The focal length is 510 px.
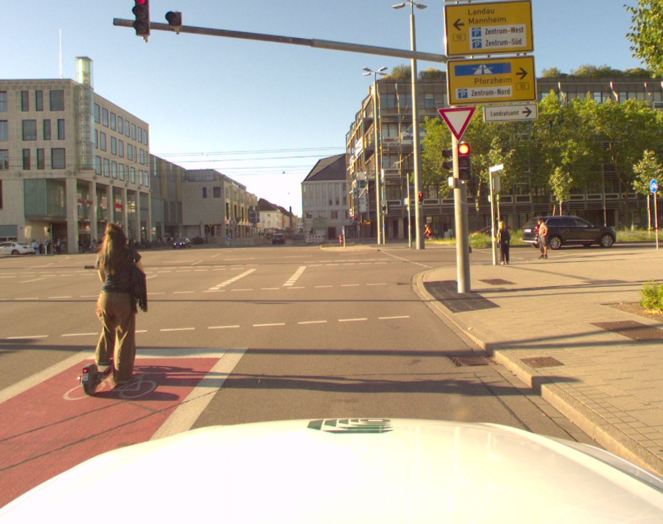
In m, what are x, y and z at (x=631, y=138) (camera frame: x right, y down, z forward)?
(35.98, -14.63, 59.19)

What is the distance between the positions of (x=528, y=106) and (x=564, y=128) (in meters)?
53.2

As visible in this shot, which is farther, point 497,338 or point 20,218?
point 20,218

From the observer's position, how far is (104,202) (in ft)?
255

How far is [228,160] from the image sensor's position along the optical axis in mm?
36562

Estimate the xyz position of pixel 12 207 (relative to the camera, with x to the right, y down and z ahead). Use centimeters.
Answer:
(-3822, -654, 6159)

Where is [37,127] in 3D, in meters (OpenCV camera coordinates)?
(-35.36, -16.11, 61.22)

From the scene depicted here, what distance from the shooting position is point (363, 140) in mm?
66187

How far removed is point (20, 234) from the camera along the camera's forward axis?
6182 centimetres

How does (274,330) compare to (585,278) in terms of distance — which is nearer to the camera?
(274,330)

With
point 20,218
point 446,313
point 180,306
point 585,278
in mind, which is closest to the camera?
point 446,313

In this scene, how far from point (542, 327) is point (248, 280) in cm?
968

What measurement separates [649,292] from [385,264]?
12.3 metres

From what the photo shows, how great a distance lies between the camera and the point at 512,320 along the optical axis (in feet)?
25.5

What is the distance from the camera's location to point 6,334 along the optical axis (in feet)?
25.8

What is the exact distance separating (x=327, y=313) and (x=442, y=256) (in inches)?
610

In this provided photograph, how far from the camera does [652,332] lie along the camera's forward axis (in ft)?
20.6

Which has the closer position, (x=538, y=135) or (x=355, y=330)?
(x=355, y=330)

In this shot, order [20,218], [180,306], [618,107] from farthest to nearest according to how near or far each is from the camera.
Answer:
[20,218] > [618,107] > [180,306]

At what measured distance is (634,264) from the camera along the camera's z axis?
15627 millimetres

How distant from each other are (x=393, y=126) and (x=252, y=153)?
3643 cm

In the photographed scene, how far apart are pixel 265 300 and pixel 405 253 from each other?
15719 mm

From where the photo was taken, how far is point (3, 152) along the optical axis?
6165 centimetres
